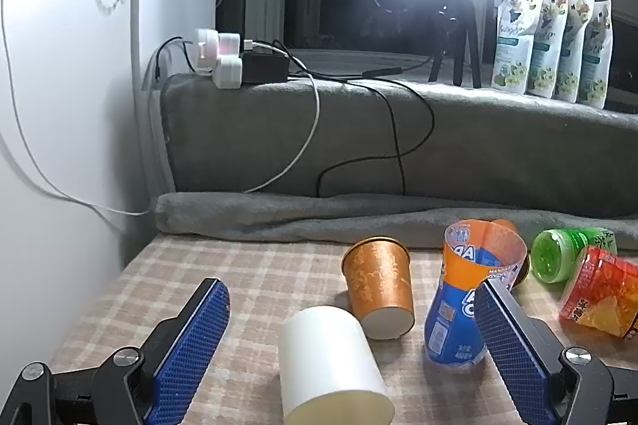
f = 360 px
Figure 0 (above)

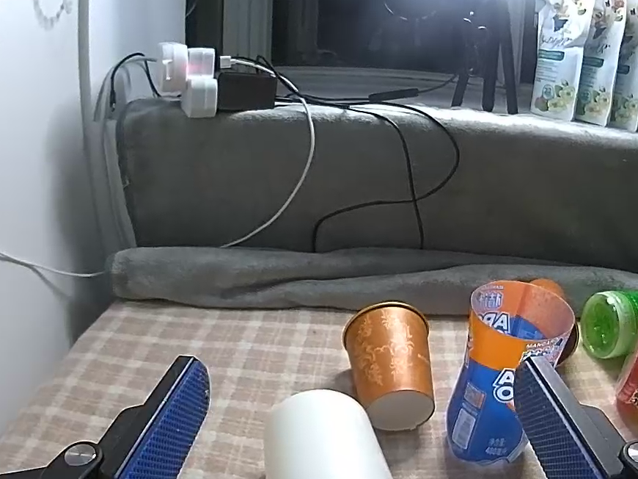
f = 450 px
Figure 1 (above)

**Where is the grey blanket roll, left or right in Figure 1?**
Right

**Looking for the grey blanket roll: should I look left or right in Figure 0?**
Right

